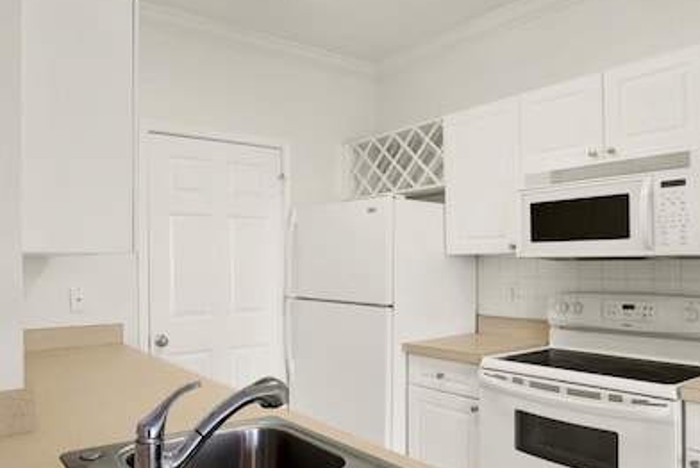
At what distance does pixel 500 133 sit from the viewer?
9.14ft

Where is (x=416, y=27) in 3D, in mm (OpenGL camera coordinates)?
(363, 1181, -3278)

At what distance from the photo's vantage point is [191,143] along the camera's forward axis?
2978 mm

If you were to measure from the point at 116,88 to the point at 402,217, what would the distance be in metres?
1.62

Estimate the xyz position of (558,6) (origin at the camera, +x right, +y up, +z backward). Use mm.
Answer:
(1015, 1128, -2937)

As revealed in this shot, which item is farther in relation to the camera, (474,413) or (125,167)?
(474,413)

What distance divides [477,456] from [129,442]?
6.01 feet

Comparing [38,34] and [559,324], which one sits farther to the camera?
[559,324]

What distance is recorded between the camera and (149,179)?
2.78m

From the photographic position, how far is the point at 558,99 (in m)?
2.59

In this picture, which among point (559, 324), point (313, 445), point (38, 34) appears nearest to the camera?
point (313, 445)

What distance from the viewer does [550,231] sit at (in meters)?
2.51

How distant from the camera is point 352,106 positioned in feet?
12.5

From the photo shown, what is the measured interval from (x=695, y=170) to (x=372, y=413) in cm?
170

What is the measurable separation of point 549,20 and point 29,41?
8.27 ft

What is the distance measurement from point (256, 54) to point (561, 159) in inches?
72.3

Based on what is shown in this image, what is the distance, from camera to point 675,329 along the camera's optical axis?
2.40m

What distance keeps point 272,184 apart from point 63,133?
6.36 feet

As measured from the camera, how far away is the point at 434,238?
2.96 metres

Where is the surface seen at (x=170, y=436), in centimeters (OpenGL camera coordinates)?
(-38, -42, -107)

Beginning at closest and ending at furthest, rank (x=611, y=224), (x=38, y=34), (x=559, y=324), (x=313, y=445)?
(x=313, y=445) < (x=38, y=34) < (x=611, y=224) < (x=559, y=324)

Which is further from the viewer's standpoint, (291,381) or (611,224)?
(291,381)

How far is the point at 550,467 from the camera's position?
215 centimetres
